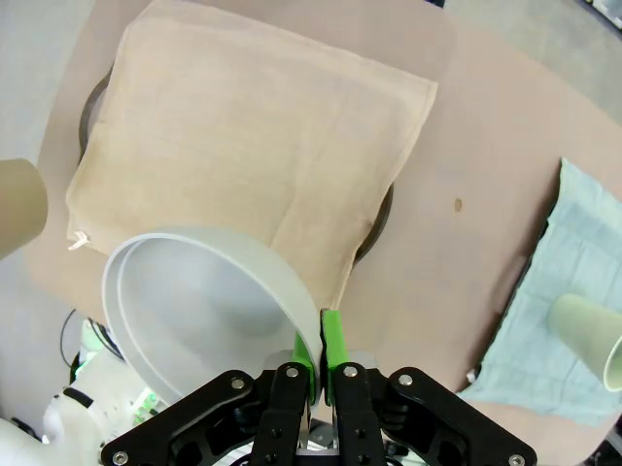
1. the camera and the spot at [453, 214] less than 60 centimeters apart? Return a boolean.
true
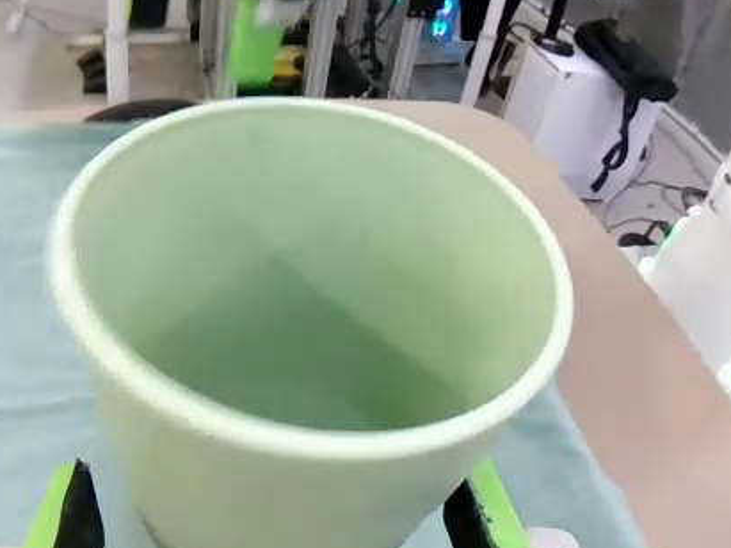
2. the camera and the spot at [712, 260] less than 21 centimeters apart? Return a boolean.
false
